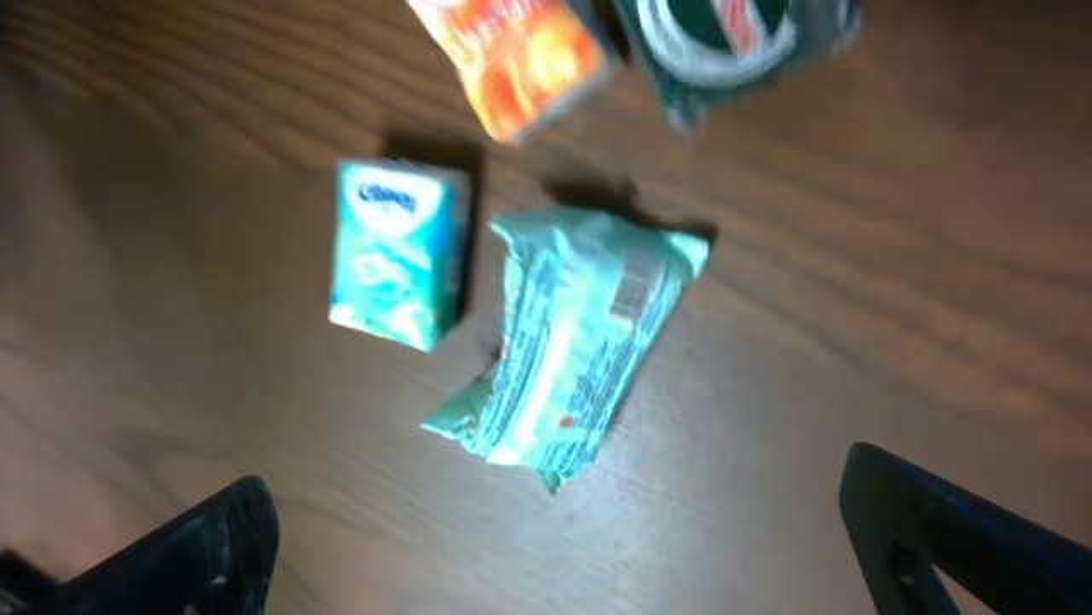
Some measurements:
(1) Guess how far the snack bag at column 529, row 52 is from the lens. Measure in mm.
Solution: 189mm
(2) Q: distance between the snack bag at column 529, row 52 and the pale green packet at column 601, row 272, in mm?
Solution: 80mm
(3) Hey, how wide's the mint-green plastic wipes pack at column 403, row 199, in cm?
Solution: 5.4cm
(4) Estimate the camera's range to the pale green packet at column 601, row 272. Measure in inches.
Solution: 7.9in
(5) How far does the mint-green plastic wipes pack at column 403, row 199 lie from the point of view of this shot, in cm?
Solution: 22.2cm
